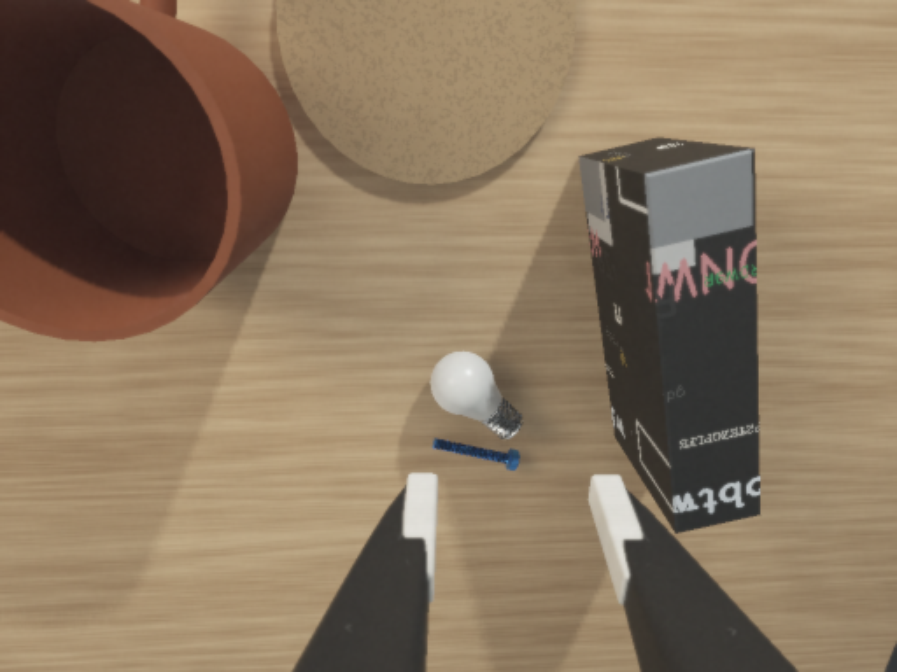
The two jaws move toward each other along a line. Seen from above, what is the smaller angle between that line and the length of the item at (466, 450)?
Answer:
Around 16 deg
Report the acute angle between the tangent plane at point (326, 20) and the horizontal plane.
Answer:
Around 0 deg
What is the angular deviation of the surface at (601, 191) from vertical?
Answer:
Around 0 deg
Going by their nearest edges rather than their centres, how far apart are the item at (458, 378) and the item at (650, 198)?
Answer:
Around 39 mm
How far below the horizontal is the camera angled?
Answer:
Around 68 deg
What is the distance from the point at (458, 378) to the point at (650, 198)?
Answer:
Around 96 mm
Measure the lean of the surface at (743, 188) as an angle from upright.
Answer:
Around 90 deg
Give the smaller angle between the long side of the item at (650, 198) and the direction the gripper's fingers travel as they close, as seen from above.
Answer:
Around 77 deg
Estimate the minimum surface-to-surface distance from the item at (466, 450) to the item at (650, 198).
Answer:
Around 43 mm
